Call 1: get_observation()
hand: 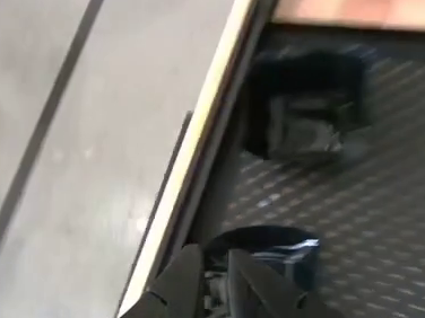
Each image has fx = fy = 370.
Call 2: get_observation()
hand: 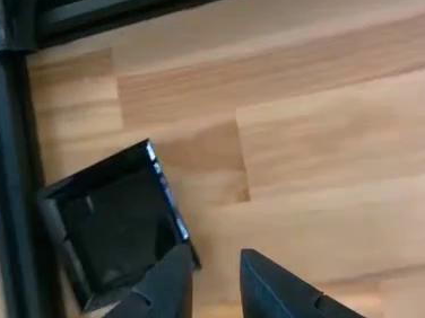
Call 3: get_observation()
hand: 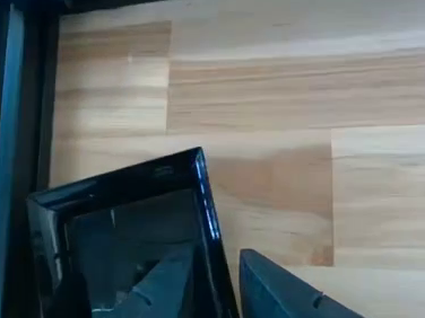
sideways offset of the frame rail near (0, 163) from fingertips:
Left by 7.2 cm.
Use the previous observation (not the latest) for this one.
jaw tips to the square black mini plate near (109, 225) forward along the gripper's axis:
6.5 cm.
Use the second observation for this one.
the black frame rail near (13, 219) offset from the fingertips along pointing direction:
6.4 cm.
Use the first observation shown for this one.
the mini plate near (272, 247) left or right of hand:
Right.
